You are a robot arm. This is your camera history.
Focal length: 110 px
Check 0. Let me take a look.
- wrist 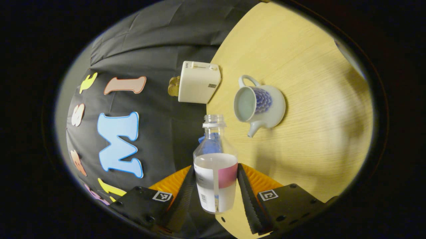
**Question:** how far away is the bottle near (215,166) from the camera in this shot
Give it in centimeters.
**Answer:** 11.2 centimeters

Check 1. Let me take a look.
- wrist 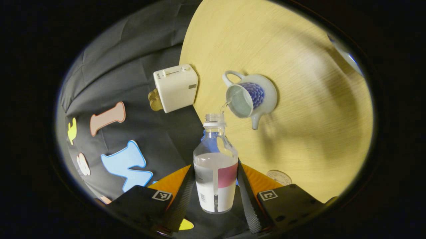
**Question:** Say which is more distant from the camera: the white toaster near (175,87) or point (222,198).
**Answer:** the white toaster near (175,87)

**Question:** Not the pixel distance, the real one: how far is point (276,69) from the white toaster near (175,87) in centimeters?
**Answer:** 34.2 centimeters

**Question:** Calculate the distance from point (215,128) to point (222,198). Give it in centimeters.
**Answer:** 11.4 centimeters

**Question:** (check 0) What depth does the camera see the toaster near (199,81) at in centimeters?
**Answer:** 39.7 centimeters

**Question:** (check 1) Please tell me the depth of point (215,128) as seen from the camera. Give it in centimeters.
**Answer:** 13.1 centimeters

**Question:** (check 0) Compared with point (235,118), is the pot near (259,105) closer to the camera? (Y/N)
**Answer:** Y

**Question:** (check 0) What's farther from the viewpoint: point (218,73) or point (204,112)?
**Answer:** point (204,112)

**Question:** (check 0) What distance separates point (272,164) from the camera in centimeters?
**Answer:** 18.0 centimeters

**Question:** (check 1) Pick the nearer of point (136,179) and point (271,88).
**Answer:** point (271,88)

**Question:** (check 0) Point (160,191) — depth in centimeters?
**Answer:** 6.7 centimeters

